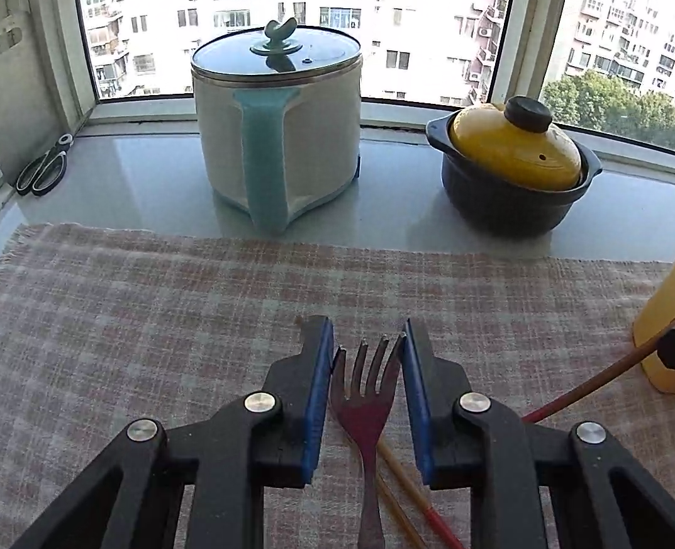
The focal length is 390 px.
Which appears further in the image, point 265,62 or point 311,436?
point 265,62

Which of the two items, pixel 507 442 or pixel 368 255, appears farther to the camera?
pixel 368 255

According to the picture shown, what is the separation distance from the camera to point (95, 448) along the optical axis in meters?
0.223

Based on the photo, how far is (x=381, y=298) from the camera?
1.043 ft

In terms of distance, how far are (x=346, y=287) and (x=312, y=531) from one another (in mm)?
195

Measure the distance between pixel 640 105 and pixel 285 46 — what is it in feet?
1.825

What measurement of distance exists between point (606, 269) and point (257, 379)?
354 millimetres

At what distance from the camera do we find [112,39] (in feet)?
1.448

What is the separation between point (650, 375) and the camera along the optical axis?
0.827 ft

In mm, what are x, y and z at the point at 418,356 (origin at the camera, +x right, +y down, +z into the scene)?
(21, 22, 99)

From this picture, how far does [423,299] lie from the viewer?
0.319m

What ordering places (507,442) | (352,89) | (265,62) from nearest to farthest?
1. (507,442)
2. (265,62)
3. (352,89)

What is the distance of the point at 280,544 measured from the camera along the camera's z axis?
0.646ft

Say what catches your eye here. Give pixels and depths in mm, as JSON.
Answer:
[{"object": "checked cloth", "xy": [142, 312], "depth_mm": 302}]

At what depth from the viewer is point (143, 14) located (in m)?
0.413

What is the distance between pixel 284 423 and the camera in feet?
0.259

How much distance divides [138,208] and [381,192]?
27.4 cm

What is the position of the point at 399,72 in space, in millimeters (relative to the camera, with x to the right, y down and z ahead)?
(82, -273, 470)
